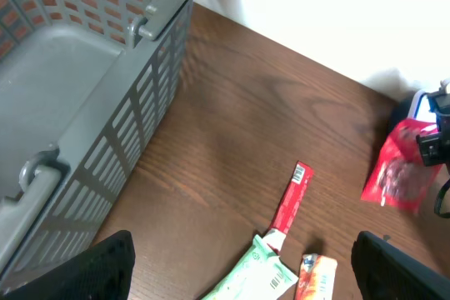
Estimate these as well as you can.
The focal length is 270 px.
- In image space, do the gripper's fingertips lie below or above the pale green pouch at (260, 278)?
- Above.
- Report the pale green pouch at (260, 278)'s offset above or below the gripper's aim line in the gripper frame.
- 9.7 inches down.
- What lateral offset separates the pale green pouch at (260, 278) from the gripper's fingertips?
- 1.1 inches to the right.
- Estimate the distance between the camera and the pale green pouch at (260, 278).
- 14.5 inches.
